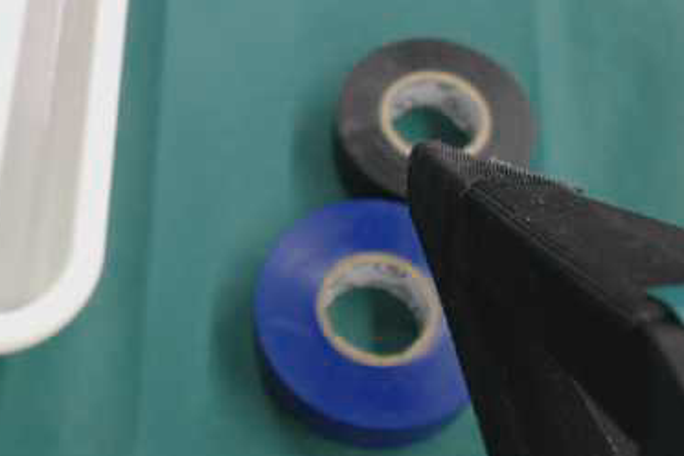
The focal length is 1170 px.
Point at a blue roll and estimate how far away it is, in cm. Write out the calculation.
Location: (363, 398)
Endpoints: (312, 213), (385, 445)
Span in pixels = sqrt((385 - 312)**2 + (445 - 213)**2) = 243 px
Physical span ~ 7.5 cm
Distance from the camera = focal length * physical span / span in pixels = 1170 * 7.5 / 243 = 36.1 cm
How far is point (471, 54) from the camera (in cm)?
41.2
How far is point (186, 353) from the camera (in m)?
0.369
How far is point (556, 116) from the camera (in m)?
0.420
